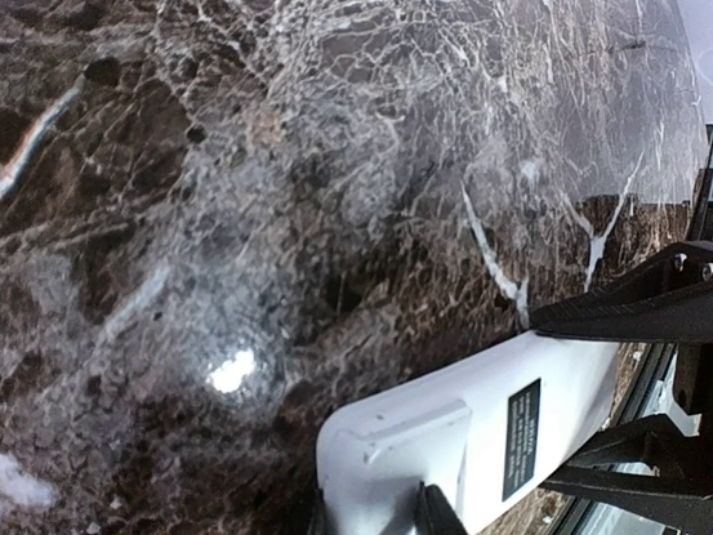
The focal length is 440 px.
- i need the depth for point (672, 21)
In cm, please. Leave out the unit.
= 31.1
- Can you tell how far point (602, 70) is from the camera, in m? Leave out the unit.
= 0.182
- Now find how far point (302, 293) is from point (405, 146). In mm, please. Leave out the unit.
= 44
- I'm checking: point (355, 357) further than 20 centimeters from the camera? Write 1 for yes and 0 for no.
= 0
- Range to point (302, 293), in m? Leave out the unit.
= 0.090
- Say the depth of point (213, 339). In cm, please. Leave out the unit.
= 7.9
